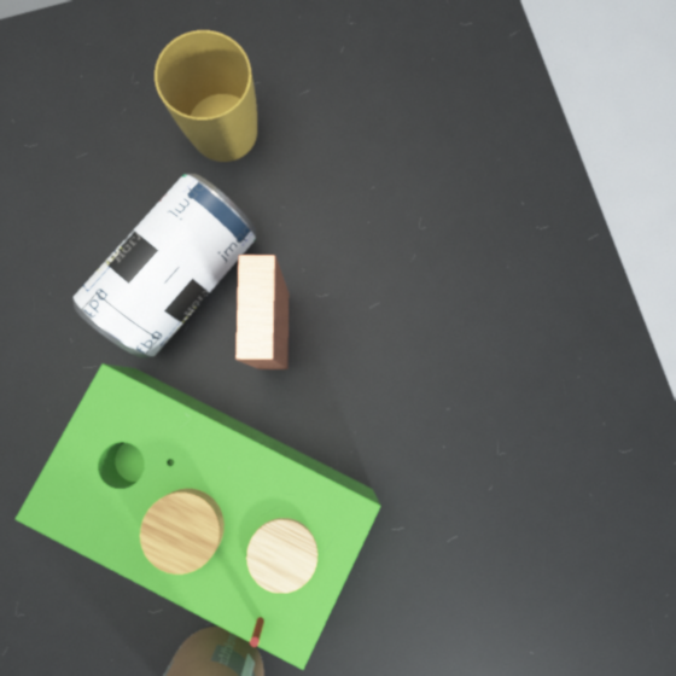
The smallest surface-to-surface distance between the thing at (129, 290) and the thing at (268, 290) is 0.02 m.
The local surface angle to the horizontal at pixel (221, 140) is 86 degrees.
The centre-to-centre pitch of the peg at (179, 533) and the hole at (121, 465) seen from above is 0.06 m.
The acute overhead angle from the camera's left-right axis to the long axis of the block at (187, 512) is 27 degrees.
